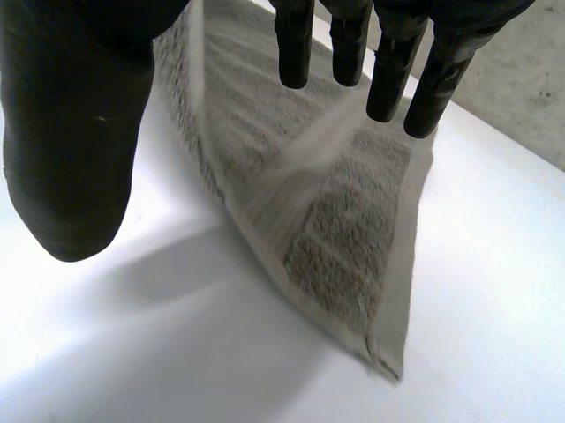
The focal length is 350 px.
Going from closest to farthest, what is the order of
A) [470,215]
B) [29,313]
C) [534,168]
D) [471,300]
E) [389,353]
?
1. [29,313]
2. [389,353]
3. [471,300]
4. [470,215]
5. [534,168]

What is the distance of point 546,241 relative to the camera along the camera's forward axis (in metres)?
0.304

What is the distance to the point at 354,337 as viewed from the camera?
0.526 feet

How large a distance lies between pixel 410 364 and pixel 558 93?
0.557 m

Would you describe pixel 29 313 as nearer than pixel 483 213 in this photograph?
Yes

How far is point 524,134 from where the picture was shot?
1.808ft

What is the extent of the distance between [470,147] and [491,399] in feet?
1.163

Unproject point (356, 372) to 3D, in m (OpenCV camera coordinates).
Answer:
(0.032, 0.069, 0.146)

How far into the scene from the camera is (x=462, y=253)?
9.33 inches

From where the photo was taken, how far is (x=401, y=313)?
0.179 m

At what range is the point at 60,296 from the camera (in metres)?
0.137

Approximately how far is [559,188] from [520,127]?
14.5 cm

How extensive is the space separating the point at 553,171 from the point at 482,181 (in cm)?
24.4

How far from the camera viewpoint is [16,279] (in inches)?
5.41

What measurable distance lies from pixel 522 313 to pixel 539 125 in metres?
0.461

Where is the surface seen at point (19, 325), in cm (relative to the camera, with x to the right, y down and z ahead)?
(-9.5, 4.3, 12.6)

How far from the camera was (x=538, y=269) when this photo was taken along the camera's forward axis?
10.16 inches

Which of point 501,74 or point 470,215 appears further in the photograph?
point 501,74

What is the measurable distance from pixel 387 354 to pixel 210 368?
0.262ft

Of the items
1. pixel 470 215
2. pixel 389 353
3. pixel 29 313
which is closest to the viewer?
pixel 29 313

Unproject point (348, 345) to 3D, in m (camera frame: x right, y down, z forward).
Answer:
(0.031, 0.062, 0.155)

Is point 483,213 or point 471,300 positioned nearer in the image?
point 471,300

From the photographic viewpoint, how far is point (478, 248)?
0.817 ft
